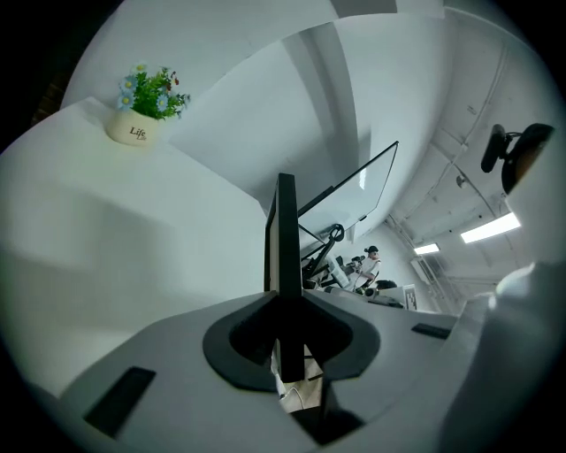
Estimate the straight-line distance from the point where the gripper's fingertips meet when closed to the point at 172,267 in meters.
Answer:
0.184

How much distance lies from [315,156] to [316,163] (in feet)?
0.211

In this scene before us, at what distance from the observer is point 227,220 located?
370mm

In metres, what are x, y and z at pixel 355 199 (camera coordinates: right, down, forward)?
(0.590, -0.215, 1.014)

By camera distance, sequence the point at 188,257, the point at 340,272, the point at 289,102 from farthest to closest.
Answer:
the point at 340,272 > the point at 289,102 > the point at 188,257

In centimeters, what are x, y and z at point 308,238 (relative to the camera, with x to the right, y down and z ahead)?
(37.0, 20.0, 204.0)

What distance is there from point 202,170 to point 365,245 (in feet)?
15.711

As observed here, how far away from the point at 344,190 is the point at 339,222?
1.689ft

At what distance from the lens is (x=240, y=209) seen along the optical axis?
48.6 cm

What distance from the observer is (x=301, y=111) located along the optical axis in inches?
22.30

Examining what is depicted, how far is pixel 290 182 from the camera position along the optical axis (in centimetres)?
12.6

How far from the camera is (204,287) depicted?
0.624 ft

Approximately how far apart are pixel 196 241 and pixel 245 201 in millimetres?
376

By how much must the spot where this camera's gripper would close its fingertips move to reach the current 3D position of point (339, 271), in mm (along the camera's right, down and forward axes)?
(879, 687, 1903)

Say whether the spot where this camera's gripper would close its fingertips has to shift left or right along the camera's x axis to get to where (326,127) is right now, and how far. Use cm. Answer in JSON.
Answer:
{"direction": "right", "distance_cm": 25.6}

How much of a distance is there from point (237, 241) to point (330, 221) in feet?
3.088

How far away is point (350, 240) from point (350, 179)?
3.384 m

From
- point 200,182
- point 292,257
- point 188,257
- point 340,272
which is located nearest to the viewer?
point 292,257

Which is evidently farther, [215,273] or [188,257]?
[215,273]

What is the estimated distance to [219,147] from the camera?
0.554m

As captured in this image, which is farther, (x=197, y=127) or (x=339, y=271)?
(x=339, y=271)

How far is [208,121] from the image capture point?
0.436 m

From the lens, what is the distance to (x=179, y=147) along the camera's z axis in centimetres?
44.9

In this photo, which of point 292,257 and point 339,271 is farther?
point 339,271

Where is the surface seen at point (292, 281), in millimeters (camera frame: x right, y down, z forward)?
(6, 42, 94)

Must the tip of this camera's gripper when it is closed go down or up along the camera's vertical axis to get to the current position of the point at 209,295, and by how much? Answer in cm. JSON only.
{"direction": "down", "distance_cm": 6.2}

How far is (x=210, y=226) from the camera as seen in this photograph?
0.972ft
